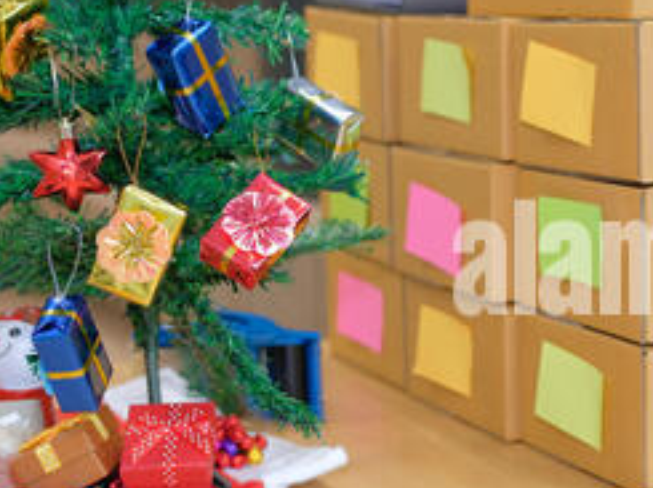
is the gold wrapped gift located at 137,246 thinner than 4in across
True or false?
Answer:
True.
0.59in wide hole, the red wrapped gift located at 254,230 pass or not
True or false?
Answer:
False.
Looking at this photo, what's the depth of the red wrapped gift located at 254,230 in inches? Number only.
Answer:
44.2
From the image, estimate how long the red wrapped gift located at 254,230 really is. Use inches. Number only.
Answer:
2.0
